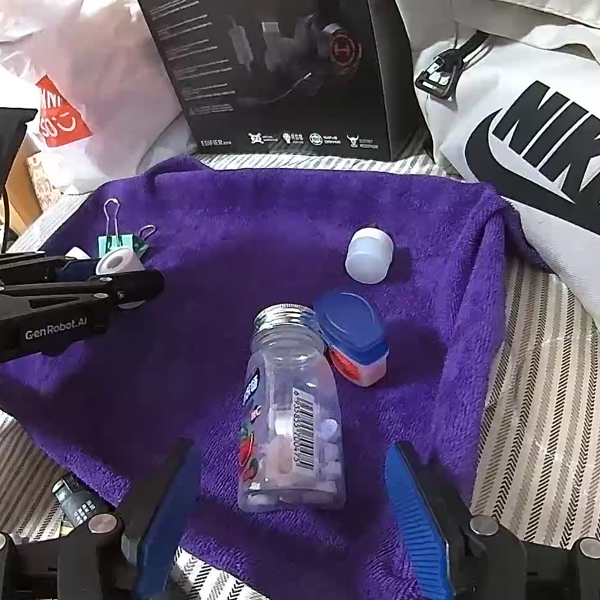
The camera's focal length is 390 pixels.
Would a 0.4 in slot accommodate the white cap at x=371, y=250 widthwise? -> no
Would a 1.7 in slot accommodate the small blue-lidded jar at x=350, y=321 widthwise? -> yes
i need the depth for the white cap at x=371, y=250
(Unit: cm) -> 18.8 cm
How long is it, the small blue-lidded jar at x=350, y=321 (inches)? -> 1.6 in
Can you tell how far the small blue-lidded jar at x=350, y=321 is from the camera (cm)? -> 14.6 cm
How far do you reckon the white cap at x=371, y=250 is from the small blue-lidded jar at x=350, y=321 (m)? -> 0.059 m
